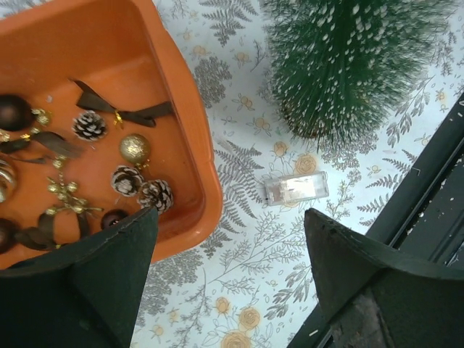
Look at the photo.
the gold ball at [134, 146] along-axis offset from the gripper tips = 0.168m.
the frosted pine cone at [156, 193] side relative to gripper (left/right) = Left.
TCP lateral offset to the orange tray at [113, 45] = Left 0.148m.
